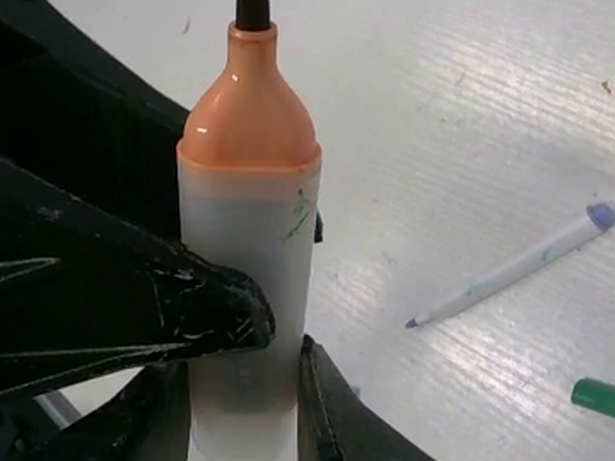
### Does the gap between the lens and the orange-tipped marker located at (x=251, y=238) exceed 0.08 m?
Yes

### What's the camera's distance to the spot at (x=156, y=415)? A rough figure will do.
About 0.10 m

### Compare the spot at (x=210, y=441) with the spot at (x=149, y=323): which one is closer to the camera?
The spot at (x=149, y=323)

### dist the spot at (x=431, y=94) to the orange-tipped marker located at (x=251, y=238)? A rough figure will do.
About 0.27 m

